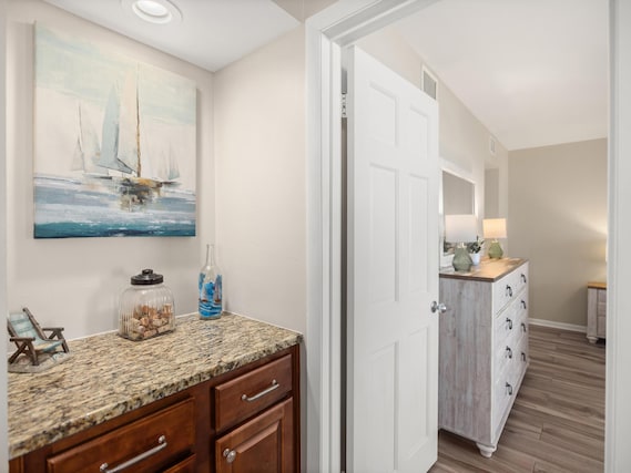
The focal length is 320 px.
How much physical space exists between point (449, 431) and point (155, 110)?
2.52 metres

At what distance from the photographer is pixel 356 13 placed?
1123 millimetres

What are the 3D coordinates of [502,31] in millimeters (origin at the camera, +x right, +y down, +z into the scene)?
(1202, -1316, 2095)

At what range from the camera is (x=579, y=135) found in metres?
4.26

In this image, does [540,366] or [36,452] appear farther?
[540,366]

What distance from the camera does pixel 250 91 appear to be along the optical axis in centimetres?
145

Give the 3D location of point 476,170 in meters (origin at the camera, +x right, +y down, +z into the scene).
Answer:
(1.69, -0.70, 3.44)

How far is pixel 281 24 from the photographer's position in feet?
4.13

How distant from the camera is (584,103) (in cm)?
330

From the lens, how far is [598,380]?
9.61 feet

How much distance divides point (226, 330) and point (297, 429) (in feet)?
1.53

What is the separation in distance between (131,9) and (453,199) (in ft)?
7.80

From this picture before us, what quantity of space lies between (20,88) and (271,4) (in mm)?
883

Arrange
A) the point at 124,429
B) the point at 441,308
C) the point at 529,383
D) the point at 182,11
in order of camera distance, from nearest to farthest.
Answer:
the point at 124,429, the point at 182,11, the point at 441,308, the point at 529,383

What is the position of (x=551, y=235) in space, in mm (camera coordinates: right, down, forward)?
(3325, -15, 4604)

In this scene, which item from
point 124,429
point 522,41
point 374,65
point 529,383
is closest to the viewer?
point 124,429

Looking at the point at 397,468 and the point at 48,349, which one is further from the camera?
the point at 397,468

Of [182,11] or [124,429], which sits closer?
[124,429]

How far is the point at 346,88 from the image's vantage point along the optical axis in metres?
1.34

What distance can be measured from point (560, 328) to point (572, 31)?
12.9ft

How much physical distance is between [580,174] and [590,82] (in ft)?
6.66

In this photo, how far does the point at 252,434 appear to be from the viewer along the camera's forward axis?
3.51 ft

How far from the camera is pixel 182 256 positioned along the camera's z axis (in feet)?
4.99
